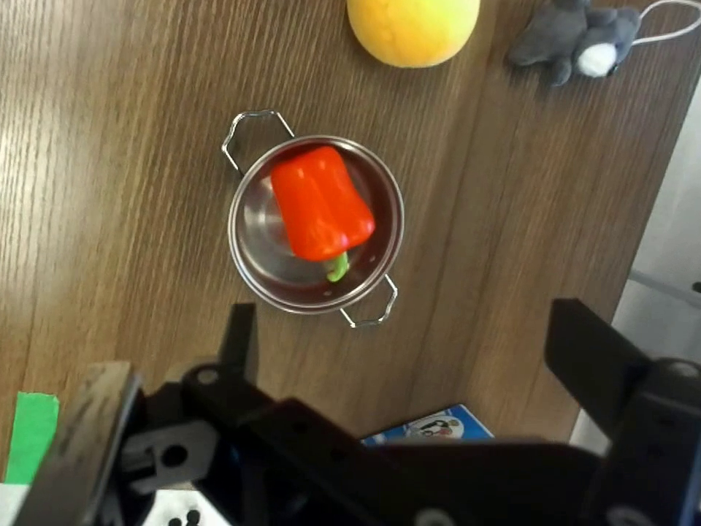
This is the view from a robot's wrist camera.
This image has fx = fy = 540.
**Question:** Depth estimate for point (671, 169), please. Report lengths in inches. Number only.
**Answer:** 46.5

**Question:** Tell me if point (587, 119) is nearer to the camera than 23 inches. Write 1 for yes and 0 for no.
**Answer:** 1

**Question:** How far would I have to move to get from point (258, 85) to point (587, 119) in a straight line? Report lengths in inches. Number only.
**Answer:** 8.6

**Question:** Okay, point (124, 215) versus point (562, 250): which one's closer to the camera?
**Answer:** point (124, 215)

